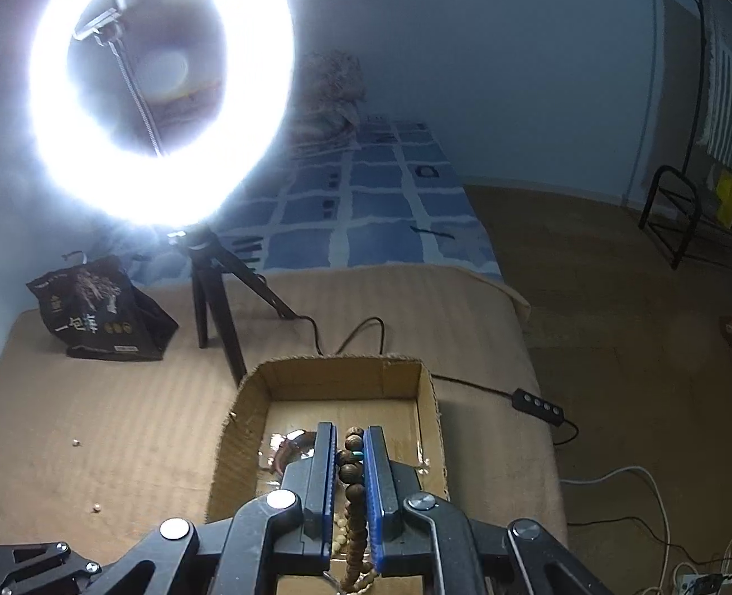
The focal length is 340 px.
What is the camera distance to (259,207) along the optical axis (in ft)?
2.427

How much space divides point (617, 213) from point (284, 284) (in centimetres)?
174.1

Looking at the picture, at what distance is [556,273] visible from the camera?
103.4 cm

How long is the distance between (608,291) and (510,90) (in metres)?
0.936

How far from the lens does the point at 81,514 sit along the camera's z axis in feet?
0.749

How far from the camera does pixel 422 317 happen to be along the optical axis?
17.09 inches

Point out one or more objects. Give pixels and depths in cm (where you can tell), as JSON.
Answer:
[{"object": "brown wooden bead necklace", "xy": [355, 492]}, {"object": "switch", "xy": [542, 403], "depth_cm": 33.0}, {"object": "black tripod", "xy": [213, 297], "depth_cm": 31.4}, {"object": "open cardboard box", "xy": [241, 436], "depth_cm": 27.7}, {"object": "black bag", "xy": [104, 311], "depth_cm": 36.8}]

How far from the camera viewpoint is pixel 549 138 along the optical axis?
1342mm

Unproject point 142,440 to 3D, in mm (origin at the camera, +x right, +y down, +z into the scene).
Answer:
(-259, 158, 310)

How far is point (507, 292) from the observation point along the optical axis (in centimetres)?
47.1

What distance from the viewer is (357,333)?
1.368 feet

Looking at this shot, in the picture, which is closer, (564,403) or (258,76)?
(258,76)

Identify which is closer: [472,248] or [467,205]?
[472,248]

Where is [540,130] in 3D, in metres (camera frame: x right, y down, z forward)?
(0.814, -0.802, 1.325)

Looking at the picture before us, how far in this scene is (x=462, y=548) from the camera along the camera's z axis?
0.056 metres

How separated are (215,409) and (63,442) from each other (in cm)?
25.4

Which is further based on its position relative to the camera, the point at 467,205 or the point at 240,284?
the point at 467,205

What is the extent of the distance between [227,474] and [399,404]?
179 mm
